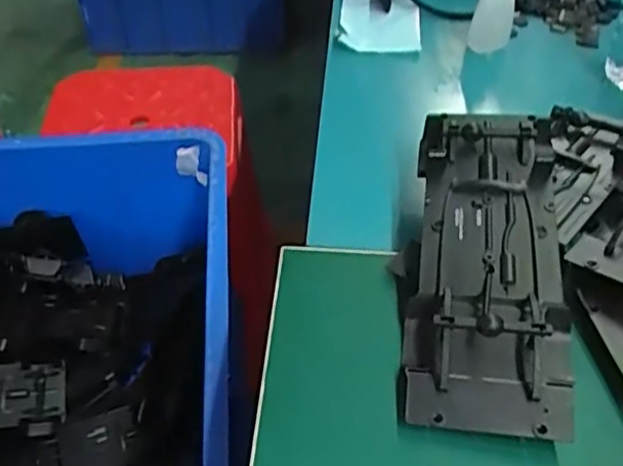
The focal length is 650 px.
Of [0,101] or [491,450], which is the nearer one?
[491,450]

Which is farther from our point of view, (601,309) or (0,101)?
(0,101)

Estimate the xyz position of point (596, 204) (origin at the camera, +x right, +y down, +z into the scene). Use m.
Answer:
(0.163, -0.016, 0.371)

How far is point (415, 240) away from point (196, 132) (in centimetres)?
42.1

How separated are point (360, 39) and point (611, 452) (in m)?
0.377

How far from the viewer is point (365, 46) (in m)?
0.539

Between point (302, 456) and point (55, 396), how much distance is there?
494 mm

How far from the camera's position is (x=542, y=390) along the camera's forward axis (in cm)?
28.9

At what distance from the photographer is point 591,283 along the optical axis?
334 millimetres

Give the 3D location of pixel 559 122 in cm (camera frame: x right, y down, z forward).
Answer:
(16.5, -7.4, 43.3)

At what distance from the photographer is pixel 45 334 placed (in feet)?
2.419

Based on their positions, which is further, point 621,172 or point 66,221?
point 66,221

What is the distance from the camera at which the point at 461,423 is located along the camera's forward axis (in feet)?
0.945

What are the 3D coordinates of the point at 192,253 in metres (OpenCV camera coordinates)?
(-0.144, 0.025, 0.783)

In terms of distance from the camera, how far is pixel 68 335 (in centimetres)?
74.6

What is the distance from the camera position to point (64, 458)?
0.736m

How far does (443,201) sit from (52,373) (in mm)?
524

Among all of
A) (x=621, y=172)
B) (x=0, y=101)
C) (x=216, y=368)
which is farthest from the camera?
(x=0, y=101)

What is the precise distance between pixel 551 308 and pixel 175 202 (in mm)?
528

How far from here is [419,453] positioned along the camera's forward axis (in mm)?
284

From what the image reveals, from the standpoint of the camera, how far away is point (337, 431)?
0.959 feet

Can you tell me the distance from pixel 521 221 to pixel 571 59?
286mm

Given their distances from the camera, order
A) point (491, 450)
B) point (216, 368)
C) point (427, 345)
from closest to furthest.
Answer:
point (491, 450), point (427, 345), point (216, 368)
